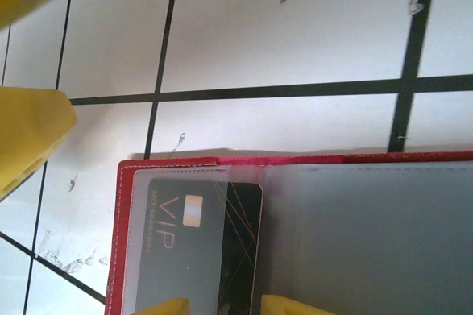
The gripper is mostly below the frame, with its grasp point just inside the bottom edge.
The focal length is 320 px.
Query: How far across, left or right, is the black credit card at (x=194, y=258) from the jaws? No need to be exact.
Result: Left 0.01 metres.
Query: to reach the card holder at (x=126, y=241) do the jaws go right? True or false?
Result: False.
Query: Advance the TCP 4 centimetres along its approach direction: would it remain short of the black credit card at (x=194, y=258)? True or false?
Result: False.
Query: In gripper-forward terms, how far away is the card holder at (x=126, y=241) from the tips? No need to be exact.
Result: 0.05 metres.
